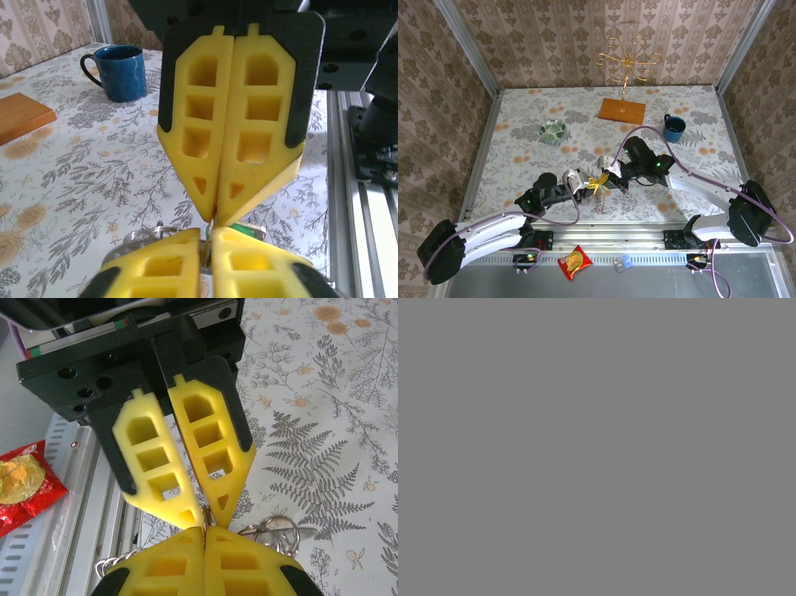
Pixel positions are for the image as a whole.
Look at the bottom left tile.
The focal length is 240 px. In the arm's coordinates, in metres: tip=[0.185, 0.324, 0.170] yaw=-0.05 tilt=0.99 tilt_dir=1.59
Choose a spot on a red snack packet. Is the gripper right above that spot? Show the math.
Red snack packet: at (25, 484)
Spot straight below the gripper: (220, 571)
Offset right in the image ≈ -0.212 m
Offset up in the image ≈ 0.088 m
Image right, in the arm's axes = (cos(yaw), sin(yaw)) = (cos(-0.05), sin(-0.05)) = (0.999, -0.050)
Image up, in the arm's axes = (-sin(yaw), cos(yaw)) = (0.050, 0.999)
Move = offset right × image right + offset up × image up = -0.212 × (0.999, -0.050) + 0.088 × (0.050, 0.999) = (-0.207, 0.099) m
Target = tip + move = (0.185, 0.324) + (-0.207, 0.099) = (-0.022, 0.423) m
Distance to move = √((-0.207)² + 0.099²) = 0.229 m
Lined up (within 0.02 m)? 0.229 ≥ 0.02, so no
